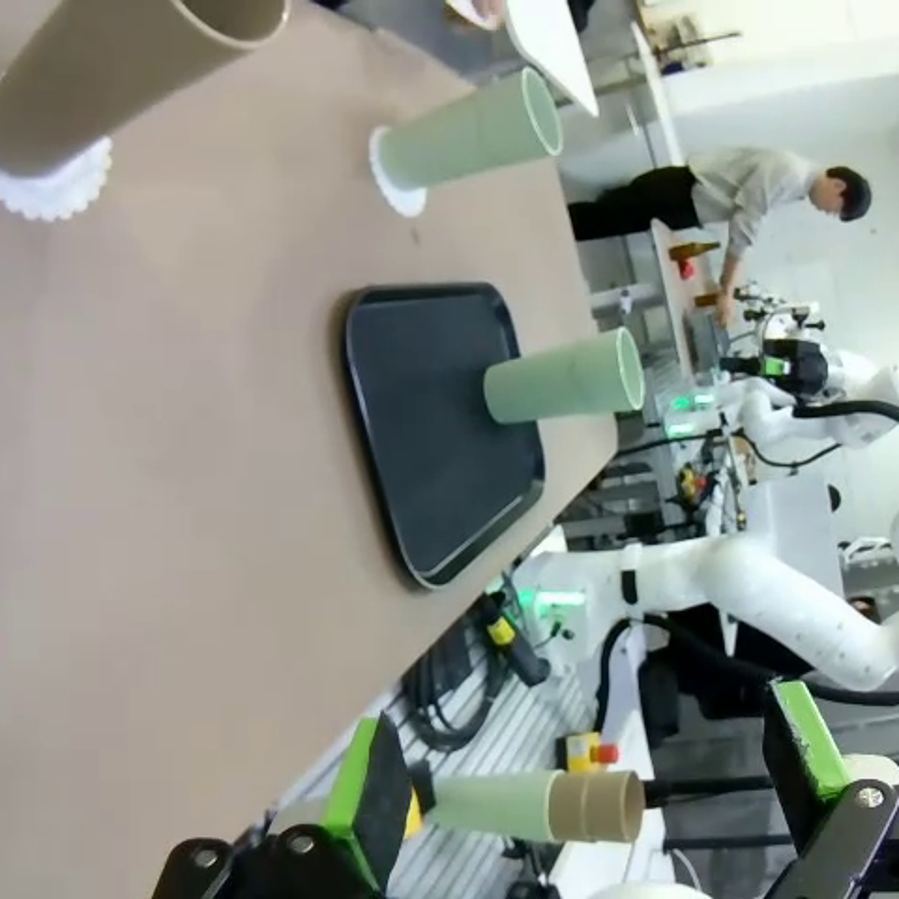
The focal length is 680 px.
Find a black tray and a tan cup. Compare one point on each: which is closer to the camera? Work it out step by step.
Black tray: at (456, 472), depth ≈ 65.6 cm
Tan cup: at (102, 60), depth ≈ 19.9 cm
Comparison: 19.9 < 65.6
Closer: tan cup
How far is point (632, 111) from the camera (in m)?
3.733
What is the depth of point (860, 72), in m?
3.199
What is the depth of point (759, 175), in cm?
228.0
